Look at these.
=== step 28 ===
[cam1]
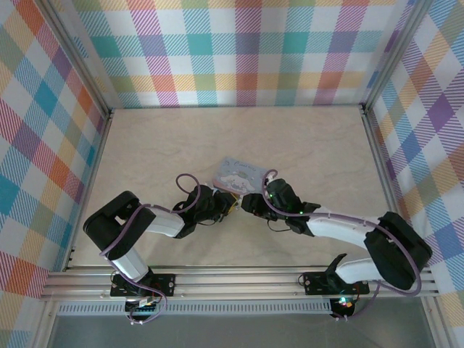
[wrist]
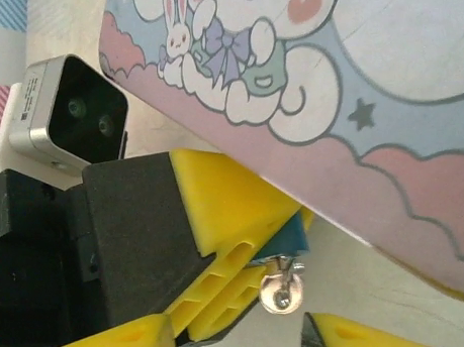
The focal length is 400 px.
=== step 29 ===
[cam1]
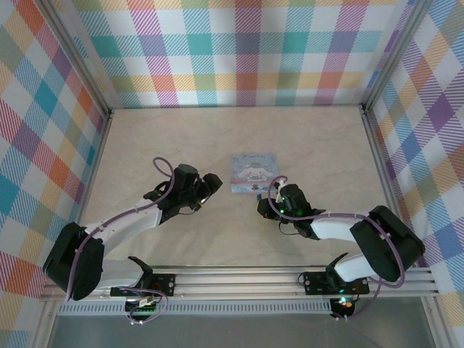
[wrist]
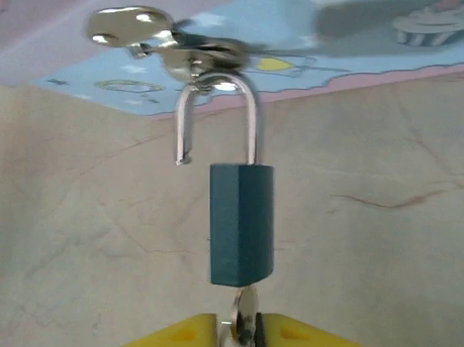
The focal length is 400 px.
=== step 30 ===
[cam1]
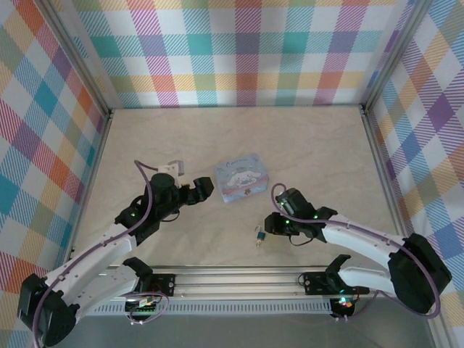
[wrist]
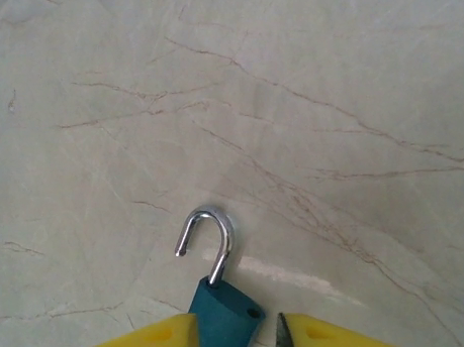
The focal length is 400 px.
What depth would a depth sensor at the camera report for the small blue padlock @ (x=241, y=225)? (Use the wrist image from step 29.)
7.7 centimetres
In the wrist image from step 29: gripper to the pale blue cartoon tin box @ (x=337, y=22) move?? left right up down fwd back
2.0 centimetres right, then 6.7 centimetres up, then 1.8 centimetres forward
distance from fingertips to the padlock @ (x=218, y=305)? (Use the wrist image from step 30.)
3.6 centimetres
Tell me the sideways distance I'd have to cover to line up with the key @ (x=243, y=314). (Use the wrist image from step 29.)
0.1 centimetres right
